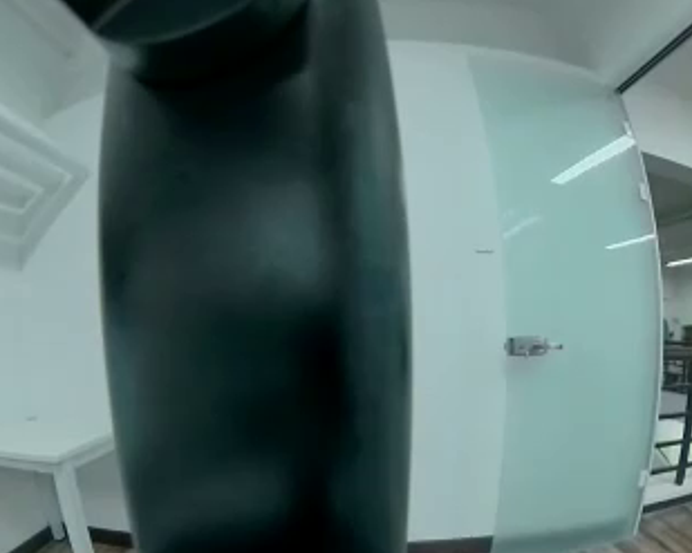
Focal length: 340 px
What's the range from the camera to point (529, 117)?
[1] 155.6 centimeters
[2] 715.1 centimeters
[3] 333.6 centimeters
1
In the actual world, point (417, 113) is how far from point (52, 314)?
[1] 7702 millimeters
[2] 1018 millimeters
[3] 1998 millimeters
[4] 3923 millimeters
3
